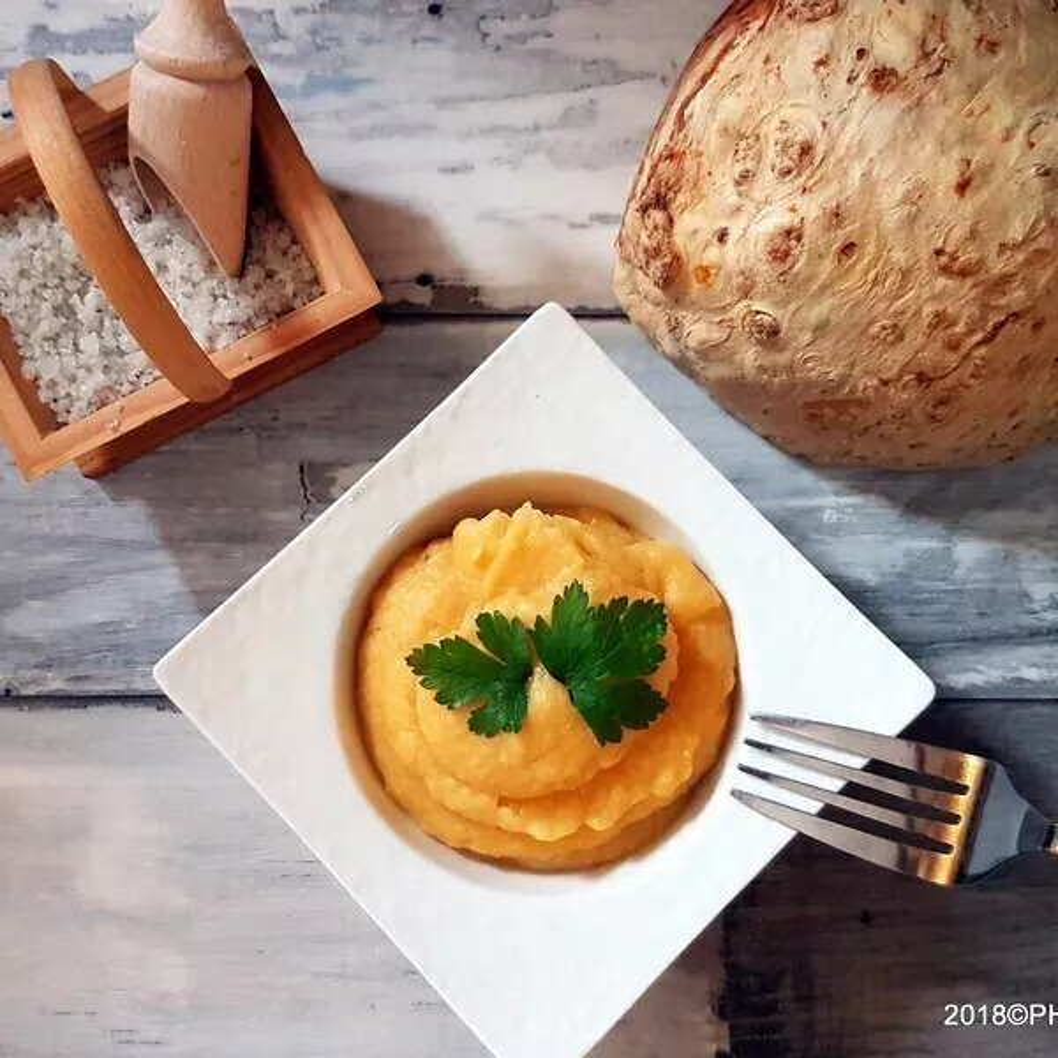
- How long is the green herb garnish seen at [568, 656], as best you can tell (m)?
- 0.049m.
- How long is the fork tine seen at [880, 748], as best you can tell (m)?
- 0.048m.
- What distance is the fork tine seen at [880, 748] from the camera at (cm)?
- 43.1cm.
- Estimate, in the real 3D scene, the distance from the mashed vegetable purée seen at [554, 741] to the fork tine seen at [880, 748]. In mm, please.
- 70mm.
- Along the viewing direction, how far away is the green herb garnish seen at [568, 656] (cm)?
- 41.2cm.
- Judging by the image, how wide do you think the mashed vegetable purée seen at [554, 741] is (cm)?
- 7.8cm.
